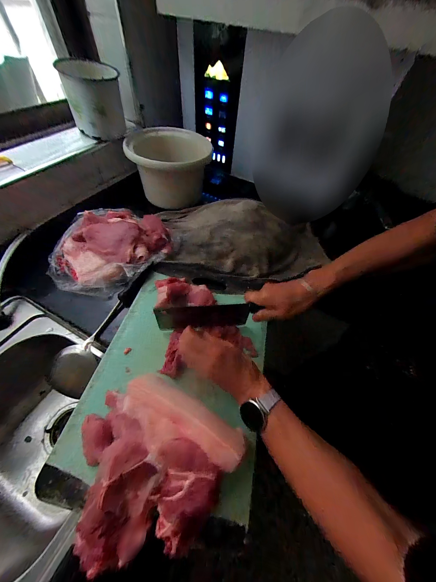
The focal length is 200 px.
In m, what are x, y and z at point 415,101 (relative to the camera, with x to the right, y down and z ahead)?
(0.535, -0.512, 0.543)

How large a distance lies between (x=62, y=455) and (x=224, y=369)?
270mm

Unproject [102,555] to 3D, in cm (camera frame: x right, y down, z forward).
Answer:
(-12.2, 28.0, 21.3)

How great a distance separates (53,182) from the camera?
0.499 m

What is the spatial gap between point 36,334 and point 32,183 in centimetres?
34.5

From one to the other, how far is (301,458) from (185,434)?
0.140m

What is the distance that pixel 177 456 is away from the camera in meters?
0.246

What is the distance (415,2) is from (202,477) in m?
0.880

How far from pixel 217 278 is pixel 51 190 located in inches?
18.39

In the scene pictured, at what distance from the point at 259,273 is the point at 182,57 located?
0.640 meters

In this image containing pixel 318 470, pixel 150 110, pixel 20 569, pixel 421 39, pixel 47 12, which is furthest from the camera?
pixel 150 110

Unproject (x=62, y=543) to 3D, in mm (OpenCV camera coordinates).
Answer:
(-215, 349, 278)

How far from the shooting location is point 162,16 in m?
0.488

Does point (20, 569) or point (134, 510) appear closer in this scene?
point (134, 510)

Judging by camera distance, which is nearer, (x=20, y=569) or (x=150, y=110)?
(x=20, y=569)

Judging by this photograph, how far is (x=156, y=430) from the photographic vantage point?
0.848 feet

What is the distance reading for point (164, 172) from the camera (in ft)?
1.755

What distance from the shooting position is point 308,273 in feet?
1.170

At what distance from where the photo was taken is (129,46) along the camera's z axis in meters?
0.533

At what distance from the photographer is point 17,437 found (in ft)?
1.504

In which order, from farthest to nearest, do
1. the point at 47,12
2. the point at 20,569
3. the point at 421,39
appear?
the point at 47,12 > the point at 421,39 > the point at 20,569

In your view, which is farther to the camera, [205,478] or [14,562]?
[14,562]

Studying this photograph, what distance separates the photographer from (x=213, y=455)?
0.240m
